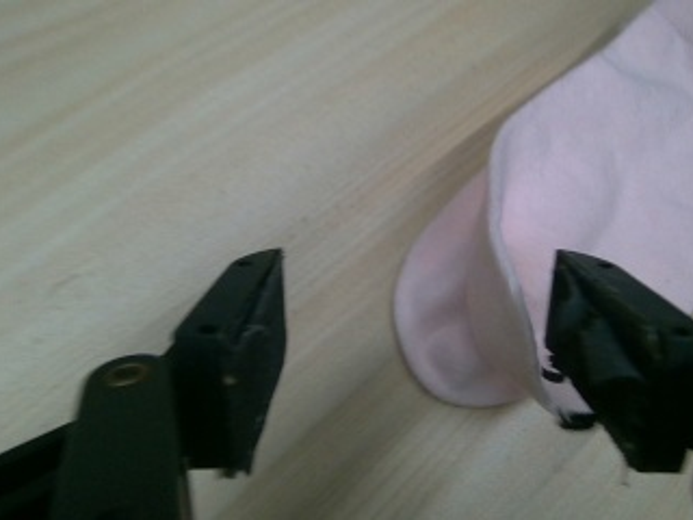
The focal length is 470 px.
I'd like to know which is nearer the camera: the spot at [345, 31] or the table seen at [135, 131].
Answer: The table seen at [135, 131]
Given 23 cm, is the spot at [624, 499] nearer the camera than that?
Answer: Yep
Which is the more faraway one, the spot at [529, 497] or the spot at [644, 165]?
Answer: The spot at [644, 165]
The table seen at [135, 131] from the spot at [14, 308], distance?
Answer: Approx. 6.1 cm
